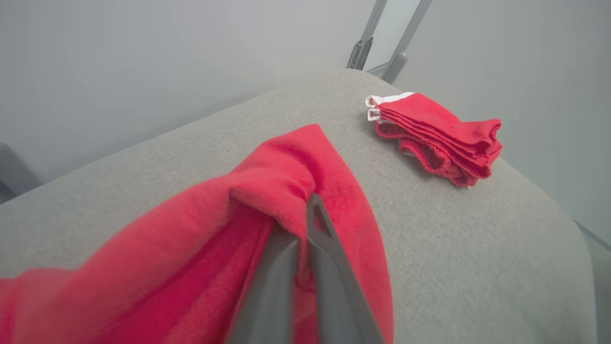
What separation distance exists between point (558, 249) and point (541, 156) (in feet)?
1.631

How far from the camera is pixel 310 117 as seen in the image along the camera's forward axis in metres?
0.309

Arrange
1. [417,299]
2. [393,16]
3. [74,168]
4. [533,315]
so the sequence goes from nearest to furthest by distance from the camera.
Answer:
[417,299] → [533,315] → [74,168] → [393,16]

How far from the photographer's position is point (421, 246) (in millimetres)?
217

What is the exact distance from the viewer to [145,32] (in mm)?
400

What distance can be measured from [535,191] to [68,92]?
711 millimetres

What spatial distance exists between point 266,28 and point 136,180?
499mm

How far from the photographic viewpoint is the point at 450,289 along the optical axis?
19.6 cm

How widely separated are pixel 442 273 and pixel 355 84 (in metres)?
0.307

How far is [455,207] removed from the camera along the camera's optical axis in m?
0.260

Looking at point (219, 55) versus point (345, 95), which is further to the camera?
point (219, 55)

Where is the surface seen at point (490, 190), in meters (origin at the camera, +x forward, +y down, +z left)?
(0.299, 0.023, -0.234)

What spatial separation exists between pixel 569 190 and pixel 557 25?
407mm

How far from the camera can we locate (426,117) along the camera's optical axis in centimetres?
28.5

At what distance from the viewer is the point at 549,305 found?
0.708 feet

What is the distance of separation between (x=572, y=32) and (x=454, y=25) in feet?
0.899

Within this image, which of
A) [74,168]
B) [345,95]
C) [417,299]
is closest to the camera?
[417,299]

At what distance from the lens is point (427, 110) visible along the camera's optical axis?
32.3cm

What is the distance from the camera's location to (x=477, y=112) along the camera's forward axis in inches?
27.80

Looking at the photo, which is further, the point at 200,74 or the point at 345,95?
the point at 200,74

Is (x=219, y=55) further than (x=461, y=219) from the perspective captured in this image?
Yes

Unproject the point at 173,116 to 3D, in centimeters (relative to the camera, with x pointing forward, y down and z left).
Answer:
(54.4, -12.2, 29.3)

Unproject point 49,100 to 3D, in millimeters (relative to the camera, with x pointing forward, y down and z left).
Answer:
(358, -110, 389)
